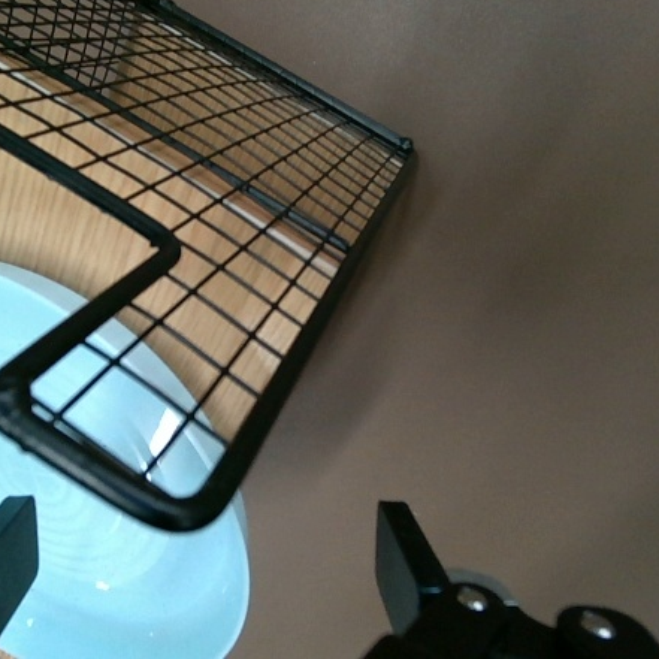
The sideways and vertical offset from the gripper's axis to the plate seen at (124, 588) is 38 millimetres left and 60 millimetres down.
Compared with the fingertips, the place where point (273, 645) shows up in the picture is lower.
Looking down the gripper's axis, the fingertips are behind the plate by 57 millimetres.
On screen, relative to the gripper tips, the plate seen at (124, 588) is lower.
